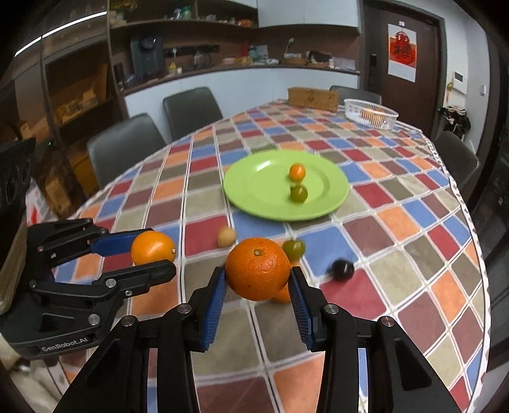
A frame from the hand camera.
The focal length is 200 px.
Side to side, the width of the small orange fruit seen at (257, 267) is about 3.7 centimeters.
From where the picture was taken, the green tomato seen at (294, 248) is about 22.2 centimeters away.
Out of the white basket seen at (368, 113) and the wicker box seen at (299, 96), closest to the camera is the white basket.
